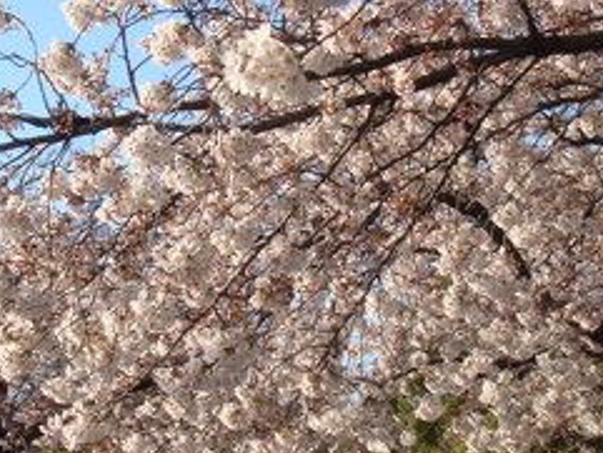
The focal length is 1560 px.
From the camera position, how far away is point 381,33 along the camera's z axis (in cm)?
889

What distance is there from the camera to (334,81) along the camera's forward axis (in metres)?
7.32

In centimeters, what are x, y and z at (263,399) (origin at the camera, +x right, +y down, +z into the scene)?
(-31, 144, 1305)

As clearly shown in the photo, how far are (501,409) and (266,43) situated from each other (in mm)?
8963

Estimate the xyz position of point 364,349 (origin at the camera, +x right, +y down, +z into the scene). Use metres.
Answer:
(0.61, 1.19, 15.16)

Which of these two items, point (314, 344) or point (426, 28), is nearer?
point (426, 28)

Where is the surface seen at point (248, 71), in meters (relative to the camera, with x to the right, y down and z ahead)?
(-0.21, -0.62, 6.26)

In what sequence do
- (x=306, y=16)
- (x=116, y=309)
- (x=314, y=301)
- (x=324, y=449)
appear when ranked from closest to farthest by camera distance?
(x=306, y=16) → (x=116, y=309) → (x=314, y=301) → (x=324, y=449)

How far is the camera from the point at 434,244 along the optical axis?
1284 cm

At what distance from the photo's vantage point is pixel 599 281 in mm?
12338

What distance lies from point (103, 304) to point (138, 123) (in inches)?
58.6

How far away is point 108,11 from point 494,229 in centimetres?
506

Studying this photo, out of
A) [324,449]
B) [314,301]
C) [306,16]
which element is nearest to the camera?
[306,16]

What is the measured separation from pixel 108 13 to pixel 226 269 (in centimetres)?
225

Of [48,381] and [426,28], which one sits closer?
[426,28]

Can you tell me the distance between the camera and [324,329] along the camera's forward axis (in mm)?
12368

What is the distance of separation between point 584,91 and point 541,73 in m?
0.36

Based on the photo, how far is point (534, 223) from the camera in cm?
1207

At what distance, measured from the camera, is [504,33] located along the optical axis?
9.38 metres

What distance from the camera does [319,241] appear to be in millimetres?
10039

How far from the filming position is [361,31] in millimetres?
8216

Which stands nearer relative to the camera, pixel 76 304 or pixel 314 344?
pixel 76 304

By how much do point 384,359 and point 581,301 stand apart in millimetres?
3568
